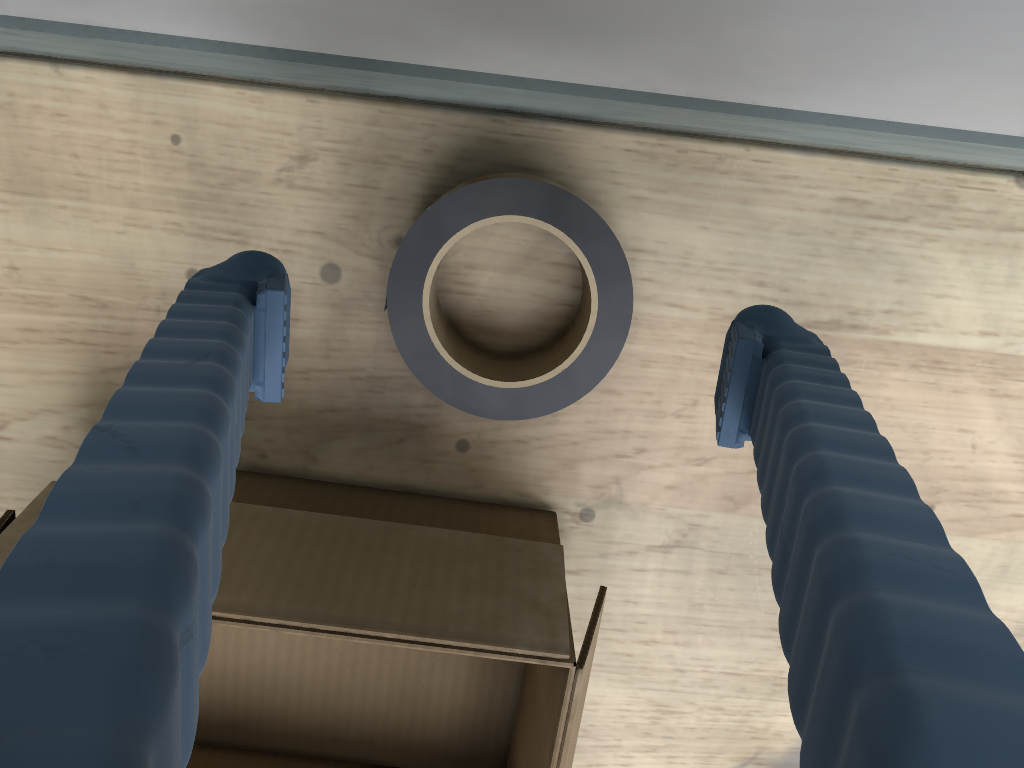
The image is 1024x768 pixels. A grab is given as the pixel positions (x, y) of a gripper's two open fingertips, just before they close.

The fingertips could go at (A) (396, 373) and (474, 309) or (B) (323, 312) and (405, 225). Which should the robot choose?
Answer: A

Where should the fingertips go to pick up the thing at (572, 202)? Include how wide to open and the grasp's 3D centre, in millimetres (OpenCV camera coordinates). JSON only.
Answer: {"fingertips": [[559, 291], [646, 289]], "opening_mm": 44, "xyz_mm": [45, -47, 413]}

